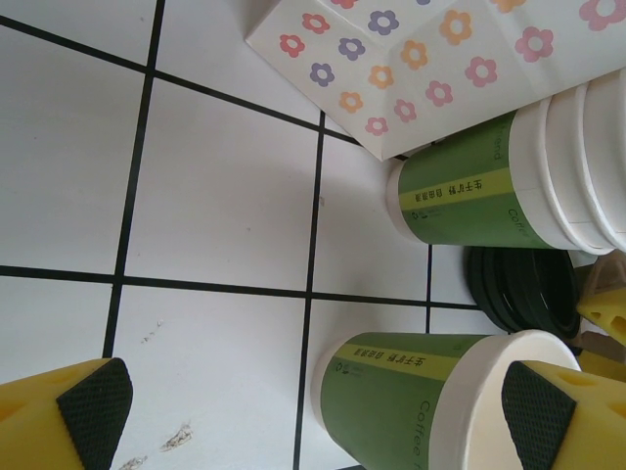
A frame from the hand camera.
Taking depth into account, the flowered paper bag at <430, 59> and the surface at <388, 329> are 160 millimeters apart.
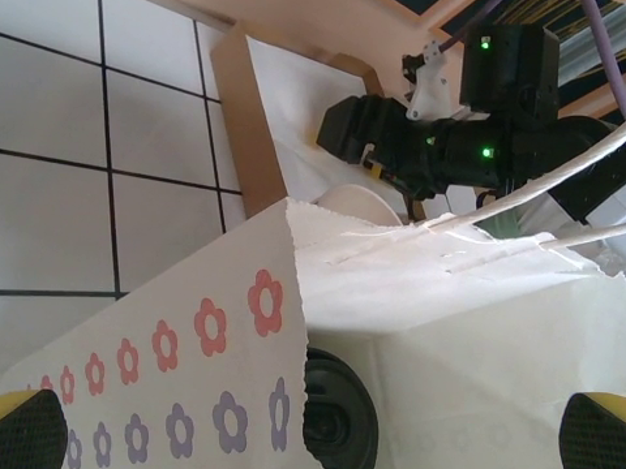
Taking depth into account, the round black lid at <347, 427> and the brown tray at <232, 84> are 339 millimeters apart.
